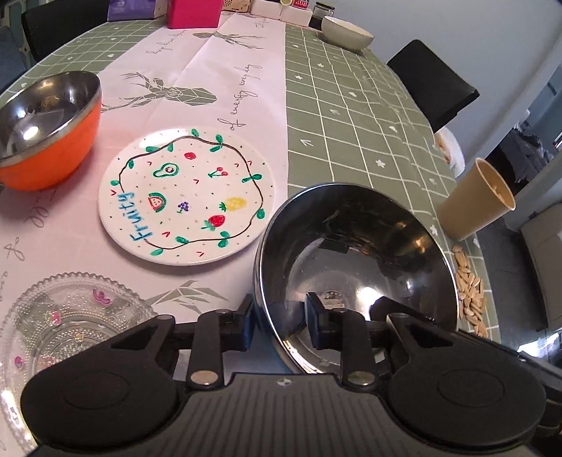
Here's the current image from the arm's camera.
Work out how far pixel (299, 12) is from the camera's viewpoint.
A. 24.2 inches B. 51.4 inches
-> A
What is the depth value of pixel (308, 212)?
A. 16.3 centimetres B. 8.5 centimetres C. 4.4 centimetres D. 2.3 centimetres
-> A
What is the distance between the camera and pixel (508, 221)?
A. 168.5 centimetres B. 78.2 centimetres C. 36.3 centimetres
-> A
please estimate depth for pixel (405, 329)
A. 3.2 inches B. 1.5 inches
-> A
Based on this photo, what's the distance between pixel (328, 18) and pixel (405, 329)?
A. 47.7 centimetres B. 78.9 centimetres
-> B
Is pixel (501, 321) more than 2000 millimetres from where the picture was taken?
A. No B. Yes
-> A
